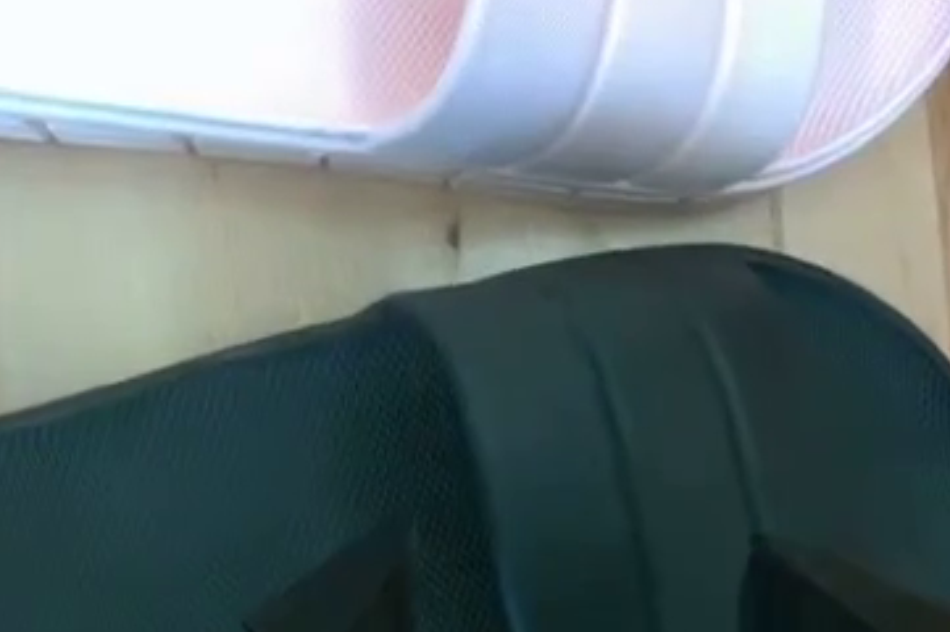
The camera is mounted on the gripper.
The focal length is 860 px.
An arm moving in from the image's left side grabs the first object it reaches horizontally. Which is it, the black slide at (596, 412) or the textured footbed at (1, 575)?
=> the textured footbed
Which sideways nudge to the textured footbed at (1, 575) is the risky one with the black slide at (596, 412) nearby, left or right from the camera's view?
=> right
